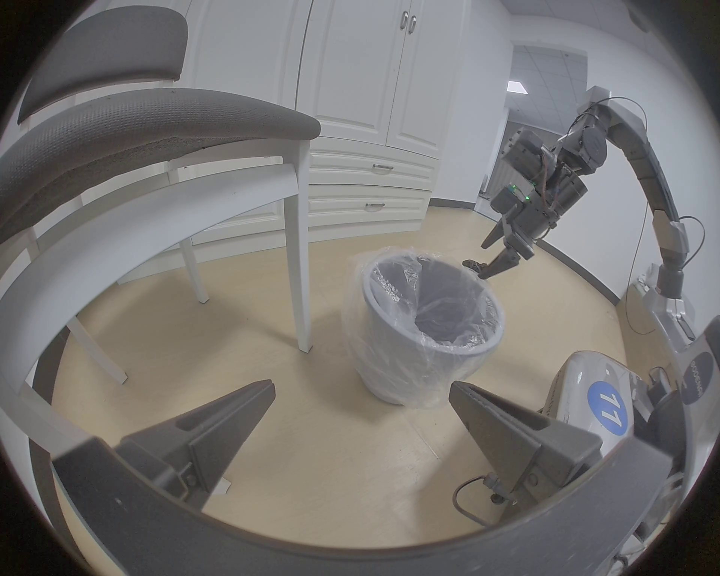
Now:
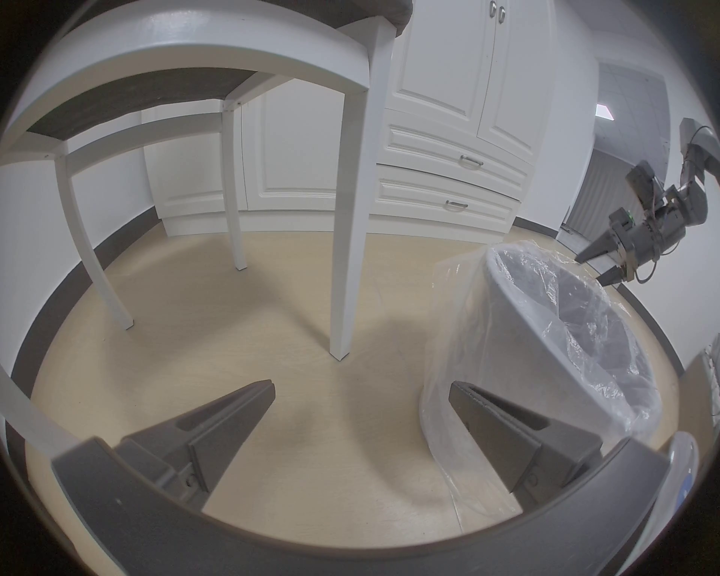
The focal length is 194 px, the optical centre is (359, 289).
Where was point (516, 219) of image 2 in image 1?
[434, 202]
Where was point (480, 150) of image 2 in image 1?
[389, 157]
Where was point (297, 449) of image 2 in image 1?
[298, 419]
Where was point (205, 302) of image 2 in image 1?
[185, 338]
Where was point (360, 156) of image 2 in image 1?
[298, 232]
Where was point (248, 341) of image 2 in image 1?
[236, 358]
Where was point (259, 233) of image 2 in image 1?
[207, 263]
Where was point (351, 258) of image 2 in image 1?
[302, 286]
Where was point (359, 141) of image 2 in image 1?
[296, 224]
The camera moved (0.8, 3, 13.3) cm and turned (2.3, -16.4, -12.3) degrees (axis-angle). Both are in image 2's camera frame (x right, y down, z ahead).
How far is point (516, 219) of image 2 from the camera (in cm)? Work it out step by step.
Same point in image 1: (434, 202)
Lens distortion: too large to triangulate
Depth by eye ≈ 141.8 cm
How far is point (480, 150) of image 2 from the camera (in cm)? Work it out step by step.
Same point in image 1: (389, 157)
Lens distortion: too large to triangulate
Depth by eye ≈ 56.6 cm
